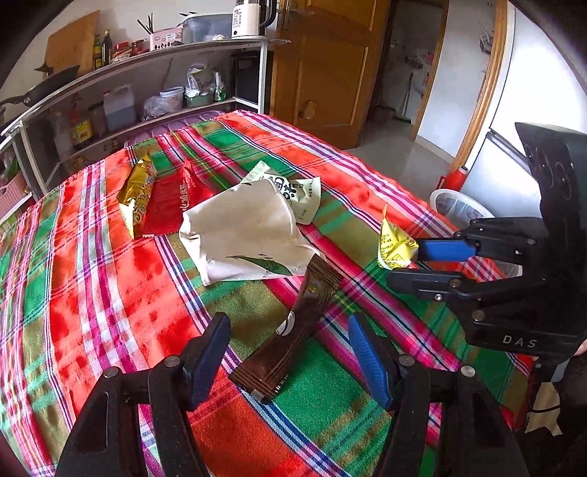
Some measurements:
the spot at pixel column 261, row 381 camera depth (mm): 103
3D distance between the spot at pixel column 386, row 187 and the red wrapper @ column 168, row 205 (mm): 239
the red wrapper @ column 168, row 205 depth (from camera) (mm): 190
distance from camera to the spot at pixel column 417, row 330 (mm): 133
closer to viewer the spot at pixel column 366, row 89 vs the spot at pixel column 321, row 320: spot at pixel column 321, row 320
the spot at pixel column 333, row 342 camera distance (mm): 127
